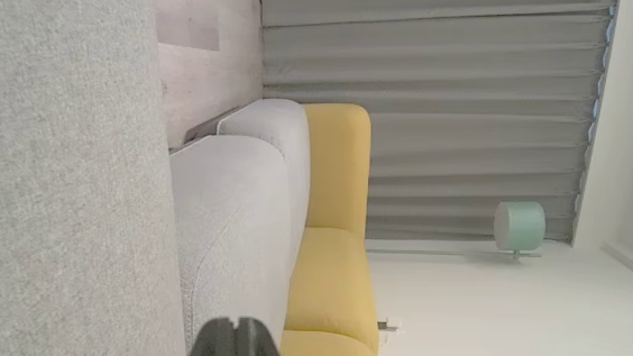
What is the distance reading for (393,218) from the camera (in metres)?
3.71

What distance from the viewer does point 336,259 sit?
2379 millimetres

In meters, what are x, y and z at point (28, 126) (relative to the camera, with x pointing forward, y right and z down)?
(0.184, -0.099, -0.019)

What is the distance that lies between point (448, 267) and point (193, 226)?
268.0 cm

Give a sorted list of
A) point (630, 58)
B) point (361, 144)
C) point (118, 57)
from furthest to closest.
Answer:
1. point (630, 58)
2. point (361, 144)
3. point (118, 57)

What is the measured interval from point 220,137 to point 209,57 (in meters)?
0.70

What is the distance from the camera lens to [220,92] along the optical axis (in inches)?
92.10

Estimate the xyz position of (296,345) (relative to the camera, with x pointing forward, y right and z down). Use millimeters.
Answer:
(1627, -55, 506)

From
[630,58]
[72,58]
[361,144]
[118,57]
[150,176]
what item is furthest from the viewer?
[630,58]

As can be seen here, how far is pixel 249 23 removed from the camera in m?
3.06

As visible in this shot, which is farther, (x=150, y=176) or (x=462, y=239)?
(x=462, y=239)

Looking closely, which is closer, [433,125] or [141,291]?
[141,291]

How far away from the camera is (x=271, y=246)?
1.12 m

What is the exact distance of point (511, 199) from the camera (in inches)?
144.06

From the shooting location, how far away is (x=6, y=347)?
0.16 metres

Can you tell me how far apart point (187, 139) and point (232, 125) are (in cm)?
15.6

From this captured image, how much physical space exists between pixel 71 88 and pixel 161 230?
134mm

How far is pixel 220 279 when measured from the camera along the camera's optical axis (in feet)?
2.29

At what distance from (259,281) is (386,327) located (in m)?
1.60

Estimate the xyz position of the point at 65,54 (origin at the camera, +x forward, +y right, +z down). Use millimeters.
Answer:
(217, -99, -49)

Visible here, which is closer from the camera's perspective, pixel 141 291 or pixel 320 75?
pixel 141 291

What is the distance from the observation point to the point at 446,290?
2.89 metres

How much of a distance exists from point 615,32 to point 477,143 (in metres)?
0.86
